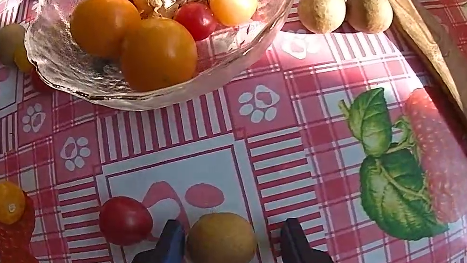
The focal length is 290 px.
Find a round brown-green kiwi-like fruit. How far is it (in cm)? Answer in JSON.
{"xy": [221, 244], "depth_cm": 10.6}
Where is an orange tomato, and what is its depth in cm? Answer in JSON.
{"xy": [158, 57], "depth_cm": 11.0}
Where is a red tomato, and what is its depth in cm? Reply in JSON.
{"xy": [126, 223], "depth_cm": 11.6}
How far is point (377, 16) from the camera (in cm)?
11.9
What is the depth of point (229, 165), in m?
0.135
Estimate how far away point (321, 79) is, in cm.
13.9
